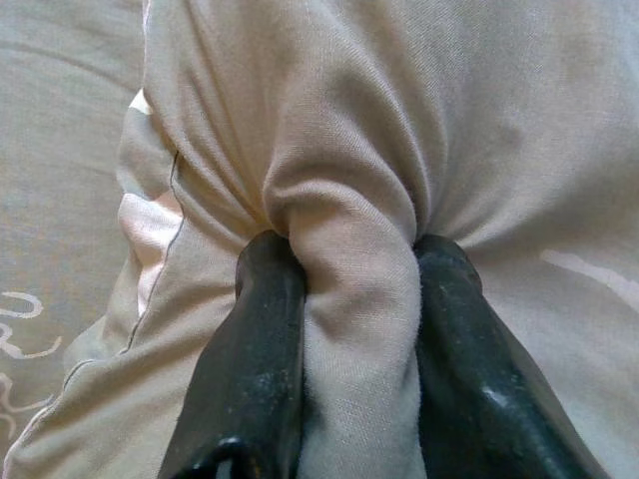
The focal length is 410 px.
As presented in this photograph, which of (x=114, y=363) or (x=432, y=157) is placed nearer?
(x=432, y=157)

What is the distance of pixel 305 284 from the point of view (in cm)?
7.4

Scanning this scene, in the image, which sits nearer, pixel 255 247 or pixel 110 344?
pixel 255 247

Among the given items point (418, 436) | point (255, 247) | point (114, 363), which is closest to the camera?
point (418, 436)

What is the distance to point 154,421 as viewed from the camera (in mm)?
104

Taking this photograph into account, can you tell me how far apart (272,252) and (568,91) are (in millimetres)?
72

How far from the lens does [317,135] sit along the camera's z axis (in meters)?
0.07

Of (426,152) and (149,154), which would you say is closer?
(426,152)

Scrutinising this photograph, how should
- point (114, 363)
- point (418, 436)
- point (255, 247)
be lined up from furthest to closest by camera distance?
point (114, 363), point (255, 247), point (418, 436)

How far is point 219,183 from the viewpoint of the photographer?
0.10 meters

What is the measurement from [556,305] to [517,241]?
2.2 cm

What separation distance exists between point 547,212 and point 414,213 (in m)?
0.03

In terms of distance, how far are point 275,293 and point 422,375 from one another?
0.03 metres

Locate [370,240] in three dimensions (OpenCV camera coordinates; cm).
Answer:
(0.8, 0.0, 6.7)

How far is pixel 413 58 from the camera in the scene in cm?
6.8

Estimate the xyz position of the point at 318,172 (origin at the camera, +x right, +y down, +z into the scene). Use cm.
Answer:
(-0.1, -1.2, 7.0)

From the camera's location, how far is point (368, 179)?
0.07 metres

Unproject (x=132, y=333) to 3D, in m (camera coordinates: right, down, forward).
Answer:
(-0.053, 0.026, 0.110)

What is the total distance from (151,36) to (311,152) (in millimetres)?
62

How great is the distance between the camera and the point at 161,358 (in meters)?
0.11

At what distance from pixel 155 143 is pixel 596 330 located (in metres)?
0.12

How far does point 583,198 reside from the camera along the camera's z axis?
9.0cm

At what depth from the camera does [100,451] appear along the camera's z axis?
10.6cm
